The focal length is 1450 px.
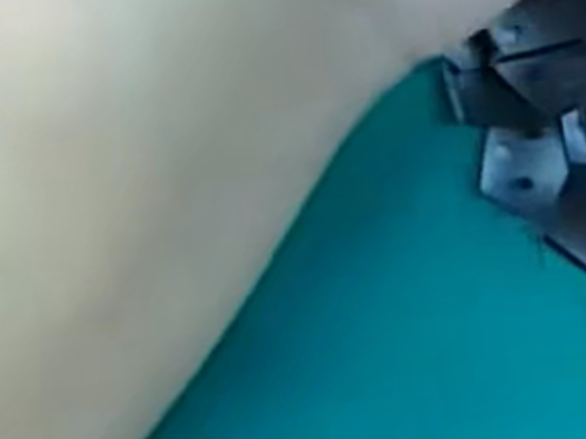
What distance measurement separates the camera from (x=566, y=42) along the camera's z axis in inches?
8.53

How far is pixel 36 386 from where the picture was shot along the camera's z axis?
0.173m

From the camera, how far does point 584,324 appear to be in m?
0.224

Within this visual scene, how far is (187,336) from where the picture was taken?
186mm

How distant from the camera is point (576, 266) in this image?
0.735 ft

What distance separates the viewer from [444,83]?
224mm

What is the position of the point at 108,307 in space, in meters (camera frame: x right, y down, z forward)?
(-0.020, 0.010, 0.166)

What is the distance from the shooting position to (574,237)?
0.734 feet

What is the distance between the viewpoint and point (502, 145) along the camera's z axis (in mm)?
224

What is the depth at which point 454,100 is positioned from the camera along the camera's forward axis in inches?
8.81
